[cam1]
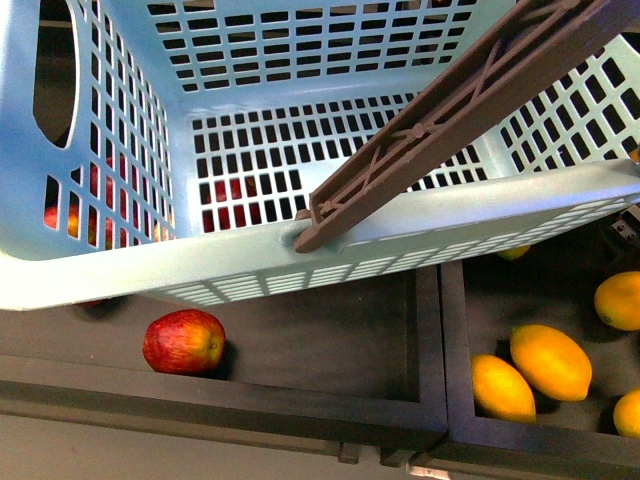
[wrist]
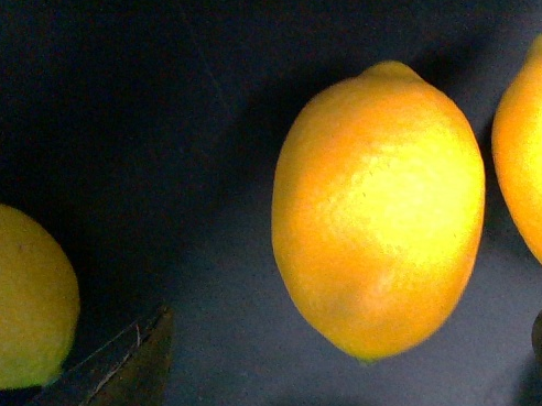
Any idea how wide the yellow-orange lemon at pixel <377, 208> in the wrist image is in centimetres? 6.2 cm
